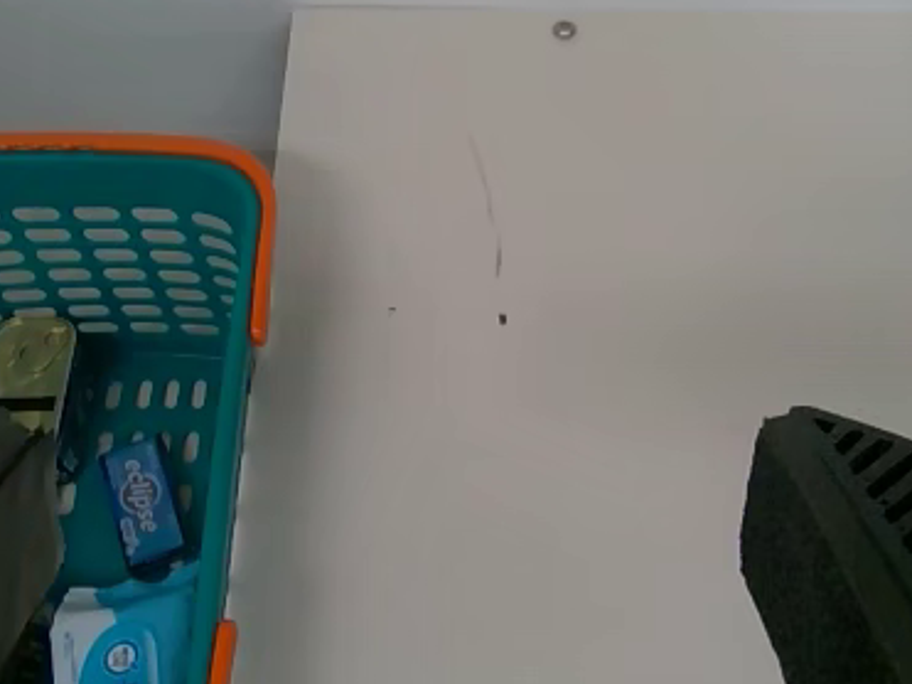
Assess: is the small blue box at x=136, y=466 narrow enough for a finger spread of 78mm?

yes

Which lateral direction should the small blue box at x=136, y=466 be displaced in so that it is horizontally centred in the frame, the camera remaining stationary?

right

